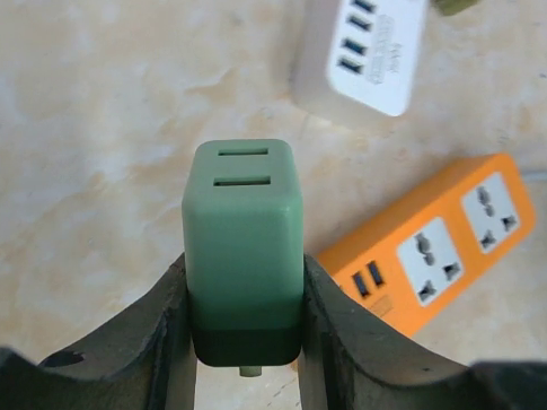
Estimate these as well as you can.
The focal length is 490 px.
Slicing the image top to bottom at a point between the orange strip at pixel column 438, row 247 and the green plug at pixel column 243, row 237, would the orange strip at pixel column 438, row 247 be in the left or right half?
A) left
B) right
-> B) right
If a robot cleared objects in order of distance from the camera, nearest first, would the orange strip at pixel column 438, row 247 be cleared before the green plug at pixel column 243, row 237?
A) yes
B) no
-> B) no
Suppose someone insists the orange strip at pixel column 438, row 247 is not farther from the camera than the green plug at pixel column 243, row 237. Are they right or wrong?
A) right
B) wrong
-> B) wrong
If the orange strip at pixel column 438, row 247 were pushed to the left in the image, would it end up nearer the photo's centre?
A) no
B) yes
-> B) yes
